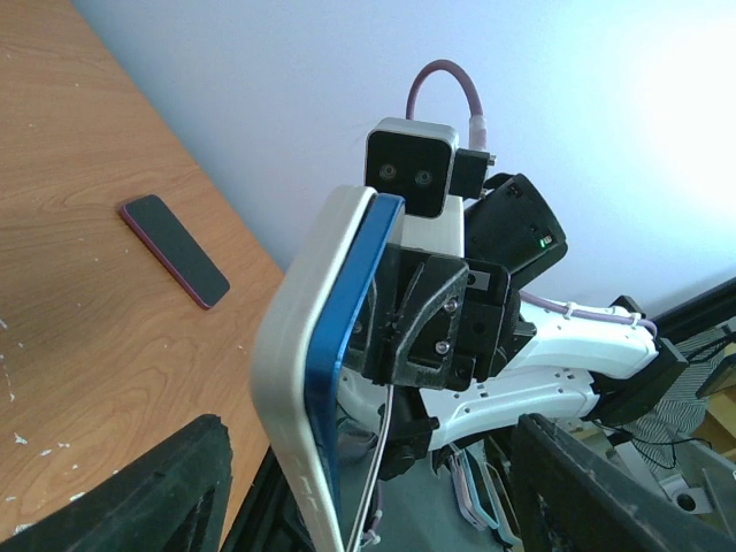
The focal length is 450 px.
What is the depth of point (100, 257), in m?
0.427
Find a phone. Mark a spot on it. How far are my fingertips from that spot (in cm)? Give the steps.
Where the fingertips would meet: pixel (370, 442), depth ~ 9.5 cm
Phone: pixel (146, 215), depth ~ 50.7 cm
Forward = object depth - fingertip depth = 50.7 - 9.5 = 41.2 cm
Right of the fingertips ~ -24.8 cm
Down from the fingertips ~ -10.5 cm
Distance = sqrt(forward**2 + right**2 + down**2) = sqrt(41.2**2 + (-24.8)**2 + (-10.5)**2) = 49.2 cm
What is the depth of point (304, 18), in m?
0.656
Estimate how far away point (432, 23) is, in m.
0.635
